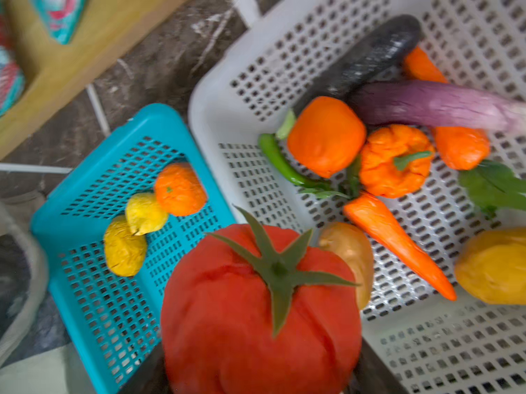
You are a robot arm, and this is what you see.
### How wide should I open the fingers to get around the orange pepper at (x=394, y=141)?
6.4 cm

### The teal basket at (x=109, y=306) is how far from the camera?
32.9 cm

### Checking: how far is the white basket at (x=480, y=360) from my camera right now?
20.5 cm

